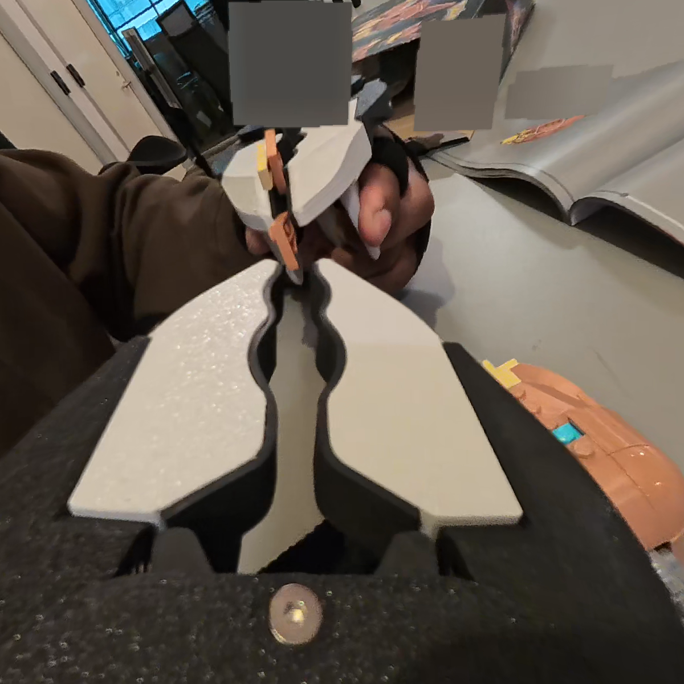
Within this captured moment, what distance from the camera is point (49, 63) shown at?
2.556 m

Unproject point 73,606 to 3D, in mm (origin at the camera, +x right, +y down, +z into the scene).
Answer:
(-30, 28, 51)

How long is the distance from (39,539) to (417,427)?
57mm

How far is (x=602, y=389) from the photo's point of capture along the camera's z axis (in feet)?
0.664

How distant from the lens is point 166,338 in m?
0.092

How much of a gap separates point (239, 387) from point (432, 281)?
0.225 metres

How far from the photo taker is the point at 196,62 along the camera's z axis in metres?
1.995

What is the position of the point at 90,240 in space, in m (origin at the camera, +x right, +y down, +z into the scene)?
(-0.213, -0.088, 0.358)

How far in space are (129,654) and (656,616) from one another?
0.060 meters

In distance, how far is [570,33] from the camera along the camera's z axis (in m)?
0.462

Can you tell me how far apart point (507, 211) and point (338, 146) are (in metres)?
0.183

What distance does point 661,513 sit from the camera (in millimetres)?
128

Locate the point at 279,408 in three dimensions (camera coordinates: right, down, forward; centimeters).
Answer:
(-3.8, 3.6, 26.9)

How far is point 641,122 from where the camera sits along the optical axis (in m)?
0.274

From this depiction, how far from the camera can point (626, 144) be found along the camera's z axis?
0.270 meters

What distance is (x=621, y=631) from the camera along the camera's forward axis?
6.1 cm
